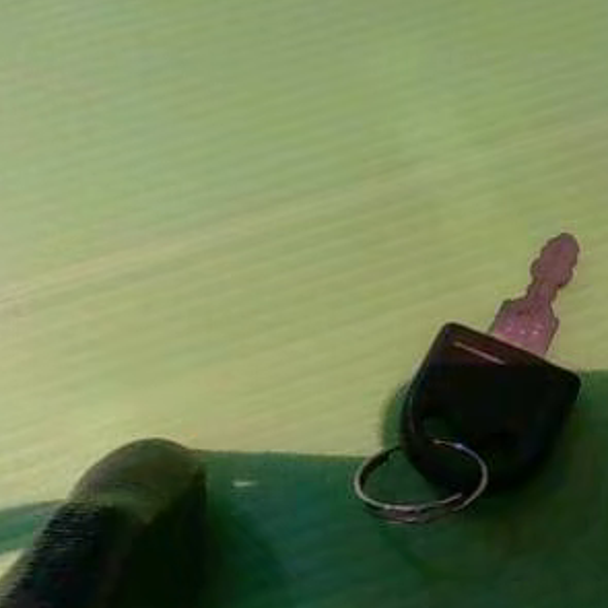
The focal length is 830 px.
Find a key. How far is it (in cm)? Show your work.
Pixel: (491, 386)
Edges: (443, 330), (576, 396)
Size in the image = sqrt((576 - 443)**2 + (396 - 330)**2) = 148 px
Real size ~ 2.0 cm
Distance = focal length * real size / size in the image = 830 * 2.0 / 148 = 11.2 cm
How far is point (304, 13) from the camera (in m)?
0.141
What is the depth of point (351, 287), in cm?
12.1
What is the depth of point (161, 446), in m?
0.107
